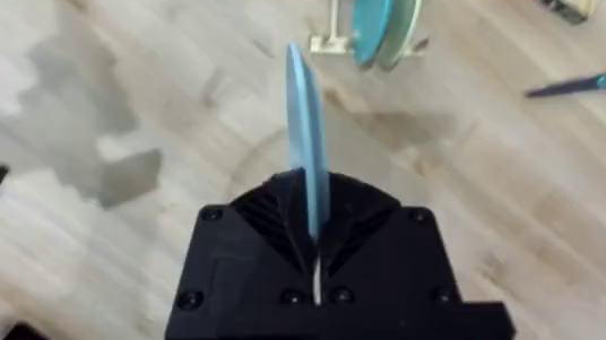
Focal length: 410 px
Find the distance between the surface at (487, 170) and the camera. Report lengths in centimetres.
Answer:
about 47.9 cm
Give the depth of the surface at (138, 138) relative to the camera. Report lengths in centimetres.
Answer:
about 46.3 cm
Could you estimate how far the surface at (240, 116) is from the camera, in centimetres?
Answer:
about 46.4 cm
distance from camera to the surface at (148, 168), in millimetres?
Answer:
about 467 mm
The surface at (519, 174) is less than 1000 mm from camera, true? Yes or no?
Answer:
yes
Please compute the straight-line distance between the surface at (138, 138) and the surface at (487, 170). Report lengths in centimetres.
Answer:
about 40.1 cm
